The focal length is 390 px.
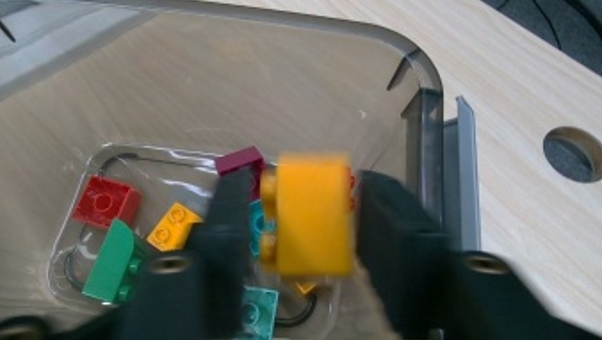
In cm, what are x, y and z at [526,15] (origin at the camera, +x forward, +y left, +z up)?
(130.6, -72.3, 50.0)

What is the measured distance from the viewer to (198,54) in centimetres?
21.3

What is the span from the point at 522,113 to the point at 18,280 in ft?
1.331

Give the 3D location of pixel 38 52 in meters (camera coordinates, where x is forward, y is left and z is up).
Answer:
(0.205, 0.146, 0.066)

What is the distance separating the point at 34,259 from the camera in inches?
10.05

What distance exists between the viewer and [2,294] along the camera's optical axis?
24.4cm

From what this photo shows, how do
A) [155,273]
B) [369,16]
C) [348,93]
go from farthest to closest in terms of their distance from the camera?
[369,16] > [348,93] > [155,273]

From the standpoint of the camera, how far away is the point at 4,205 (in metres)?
0.270

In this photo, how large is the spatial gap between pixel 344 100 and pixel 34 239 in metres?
0.235

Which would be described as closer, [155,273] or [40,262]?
[155,273]

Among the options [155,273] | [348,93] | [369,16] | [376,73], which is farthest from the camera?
[369,16]

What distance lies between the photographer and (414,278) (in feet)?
0.252

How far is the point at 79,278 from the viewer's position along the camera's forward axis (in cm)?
24.9

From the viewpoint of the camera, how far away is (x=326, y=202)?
9.3cm

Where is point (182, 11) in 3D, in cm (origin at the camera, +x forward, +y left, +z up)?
(18.6, 5.8, 7.7)

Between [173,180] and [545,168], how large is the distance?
287 mm

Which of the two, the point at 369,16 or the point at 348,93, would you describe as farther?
the point at 369,16

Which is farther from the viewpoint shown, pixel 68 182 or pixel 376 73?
pixel 68 182

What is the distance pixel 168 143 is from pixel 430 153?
20.5 centimetres

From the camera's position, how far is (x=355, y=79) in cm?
20.8

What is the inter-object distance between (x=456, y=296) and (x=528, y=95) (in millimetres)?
331

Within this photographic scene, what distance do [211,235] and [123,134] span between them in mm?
253

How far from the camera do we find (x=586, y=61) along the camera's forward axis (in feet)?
4.066
